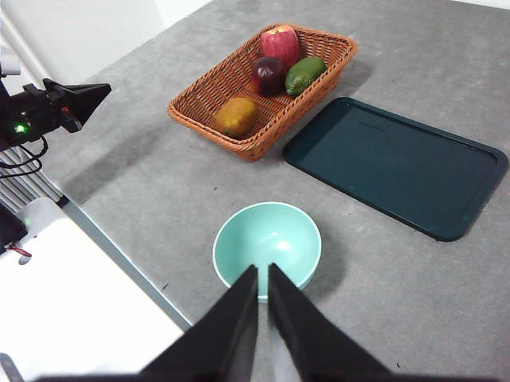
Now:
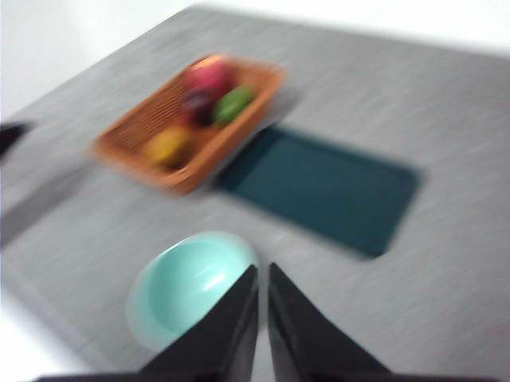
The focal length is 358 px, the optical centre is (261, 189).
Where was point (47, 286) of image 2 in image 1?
[125, 236]
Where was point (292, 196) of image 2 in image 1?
[362, 170]
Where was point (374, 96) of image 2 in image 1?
[454, 72]
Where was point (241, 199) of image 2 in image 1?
[308, 170]
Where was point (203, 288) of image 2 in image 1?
[270, 251]
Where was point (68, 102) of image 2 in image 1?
[141, 66]
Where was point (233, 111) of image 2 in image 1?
[302, 82]
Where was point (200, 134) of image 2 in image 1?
[268, 103]
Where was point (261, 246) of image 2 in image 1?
[328, 217]
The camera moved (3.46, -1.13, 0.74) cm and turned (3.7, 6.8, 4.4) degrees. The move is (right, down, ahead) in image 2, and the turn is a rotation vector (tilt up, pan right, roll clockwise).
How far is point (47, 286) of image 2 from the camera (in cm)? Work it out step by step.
Same point in image 1: (125, 236)
Lens distortion: small
Without the rotation = (125, 236) rotated by (-3.7, -6.8, -4.4) degrees = (77, 276)
Shift in x = 77 - 47 = 30 px
Pixels from centre = 77 - 261 = -184 px
Depth = (focal length * move right - pixels from centre * move ahead) / shift = (358 * 3.46 - (-184) * 0.74) / 30 = (1238.68 - (-136.16)) / 30 = 1374.84 / 30 = 45.8 cm
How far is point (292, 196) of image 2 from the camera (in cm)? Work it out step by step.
Same point in image 1: (362, 170)
Lens distortion: small
Without the rotation = (362, 170) rotated by (-3.7, -6.8, -4.4) degrees = (316, 187)
Shift in x = 316 - 292 = 24 px
Pixels from centre = 316 - 261 = 55 px
Depth = (focal length * move right - pixels from centre * move ahead) / shift = (358 * 3.46 - 55 * 0.74) / 24 = (1238.68 - 40.7) / 24 = 1197.98 / 24 = 49.9 cm
